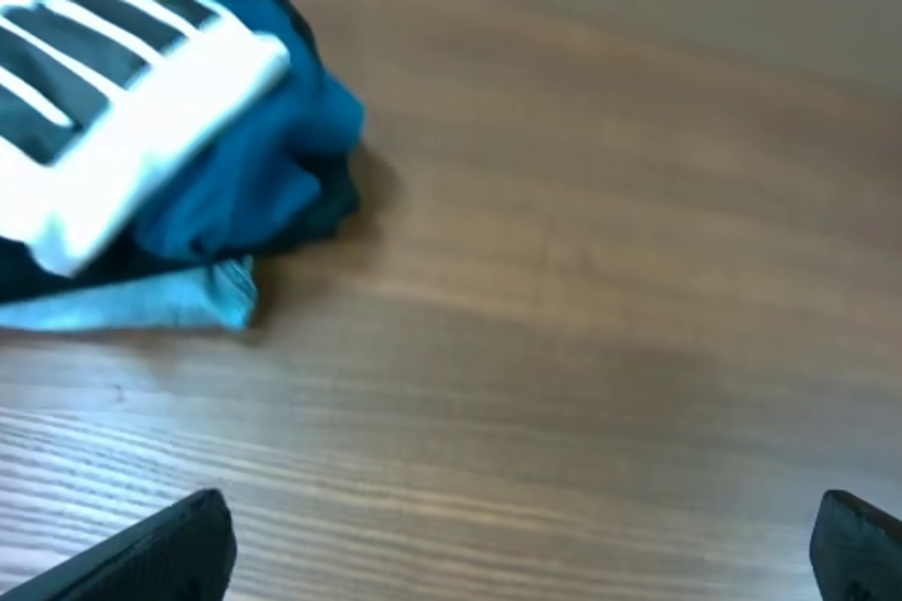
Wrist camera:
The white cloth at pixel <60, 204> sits 11.7 inches from the camera.
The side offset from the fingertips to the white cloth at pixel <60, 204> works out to 9.2 inches left.
